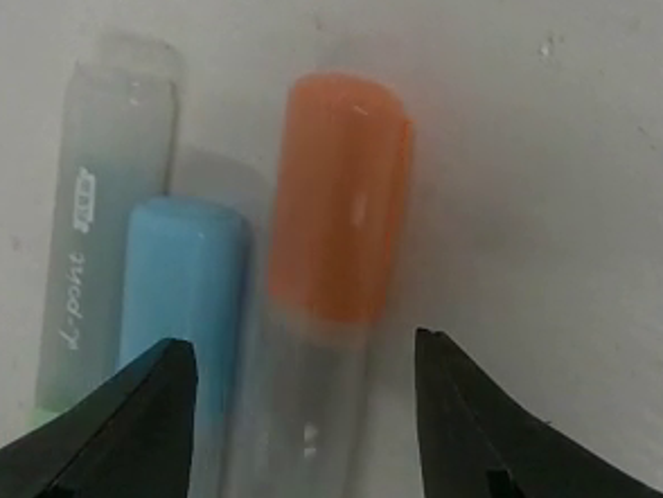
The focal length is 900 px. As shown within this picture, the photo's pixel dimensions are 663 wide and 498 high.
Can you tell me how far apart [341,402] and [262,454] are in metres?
0.03

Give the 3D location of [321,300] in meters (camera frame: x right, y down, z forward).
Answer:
(-0.002, 0.009, 0.162)

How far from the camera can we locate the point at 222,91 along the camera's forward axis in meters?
0.18

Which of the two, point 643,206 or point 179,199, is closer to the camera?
point 643,206

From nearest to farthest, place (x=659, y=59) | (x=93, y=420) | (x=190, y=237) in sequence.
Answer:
(x=93, y=420)
(x=659, y=59)
(x=190, y=237)

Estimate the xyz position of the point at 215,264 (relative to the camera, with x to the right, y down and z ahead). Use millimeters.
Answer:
(-22, 3, 169)

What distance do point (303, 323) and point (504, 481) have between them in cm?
8.3

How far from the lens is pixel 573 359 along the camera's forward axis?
156 millimetres

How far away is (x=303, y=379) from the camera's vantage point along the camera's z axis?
6.66 inches

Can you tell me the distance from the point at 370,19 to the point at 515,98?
3.1 cm

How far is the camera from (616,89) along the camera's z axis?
146 millimetres

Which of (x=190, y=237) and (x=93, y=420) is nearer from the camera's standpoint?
(x=93, y=420)

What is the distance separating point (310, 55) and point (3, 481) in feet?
0.34

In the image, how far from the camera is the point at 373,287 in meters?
0.16

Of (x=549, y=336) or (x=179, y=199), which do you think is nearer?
(x=549, y=336)

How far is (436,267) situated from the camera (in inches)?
6.45

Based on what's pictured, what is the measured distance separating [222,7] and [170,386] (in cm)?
8.2

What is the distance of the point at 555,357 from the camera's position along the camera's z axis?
157 millimetres

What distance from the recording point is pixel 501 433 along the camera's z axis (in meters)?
0.10

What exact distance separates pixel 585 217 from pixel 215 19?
81 millimetres

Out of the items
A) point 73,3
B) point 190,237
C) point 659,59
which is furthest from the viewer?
point 73,3

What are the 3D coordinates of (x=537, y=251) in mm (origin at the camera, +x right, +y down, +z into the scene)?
(36, 0, 156)

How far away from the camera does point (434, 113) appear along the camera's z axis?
0.16m
